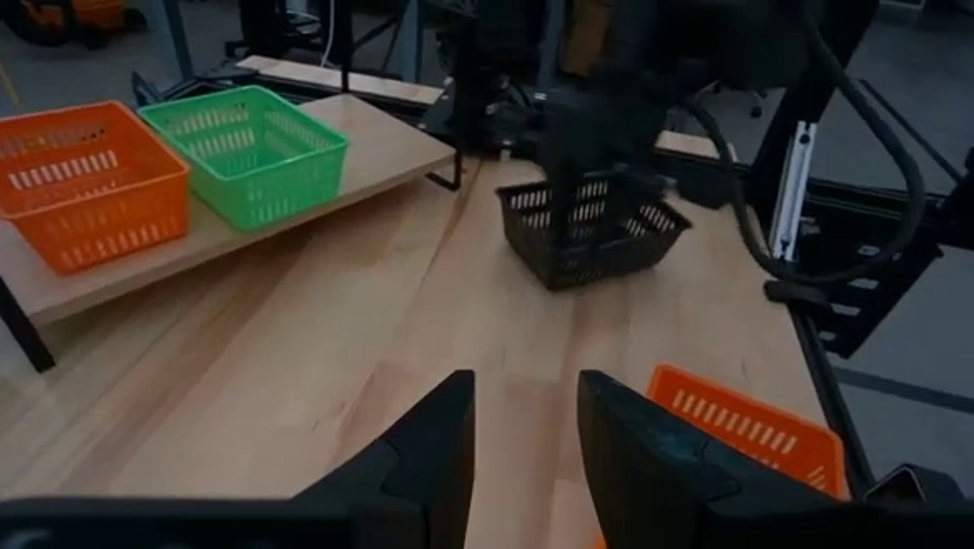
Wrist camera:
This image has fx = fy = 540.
How much space is there between your fingertips and the green basket located at 260,185? I need it in mm.
Roughly 369mm.
How far should you strafe to line up with the black post located at 42,360? I need it in mm.
For the black post located at 42,360: 306mm to the left.
remaining gripper advance to the black basket located at 570,265? I need it in mm.
About 353mm, forward only.
Camera view: the black basket located at 570,265 left or right of the gripper?
Right for the black basket located at 570,265.
Would the black post located at 42,360 remain out ahead of the end effector after it moves 100mm forward? Answer yes or no.
yes
